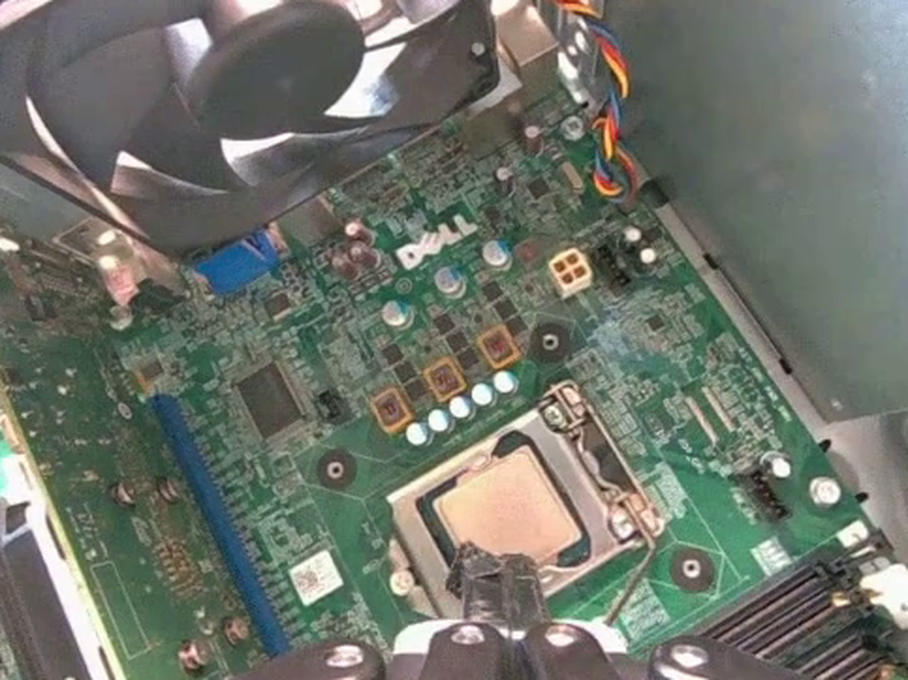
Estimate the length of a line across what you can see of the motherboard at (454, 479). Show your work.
Physical size ≈ 19.3 cm
Opposite edges: (71, 569), (787, 401)
Size in pixels = sqrt((787 - 71)^2 + (569 - 401)^2) = 735 px
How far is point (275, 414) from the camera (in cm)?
23.3
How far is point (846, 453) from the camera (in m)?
0.225
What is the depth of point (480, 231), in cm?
24.3
